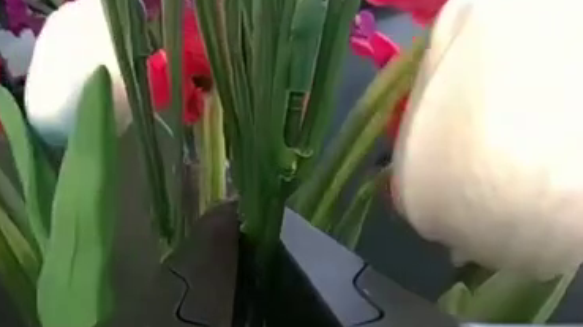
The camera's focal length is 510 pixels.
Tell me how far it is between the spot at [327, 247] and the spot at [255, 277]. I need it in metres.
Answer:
About 0.019 m.
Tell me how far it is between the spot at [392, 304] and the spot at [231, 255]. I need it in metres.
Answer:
About 0.024 m.
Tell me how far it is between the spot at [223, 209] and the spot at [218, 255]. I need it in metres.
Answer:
About 0.021 m.
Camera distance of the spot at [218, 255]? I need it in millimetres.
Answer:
About 77 mm.
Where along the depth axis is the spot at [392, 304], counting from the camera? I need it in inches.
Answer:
2.7 in or so.
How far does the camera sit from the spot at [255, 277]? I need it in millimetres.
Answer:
Maybe 96 mm.
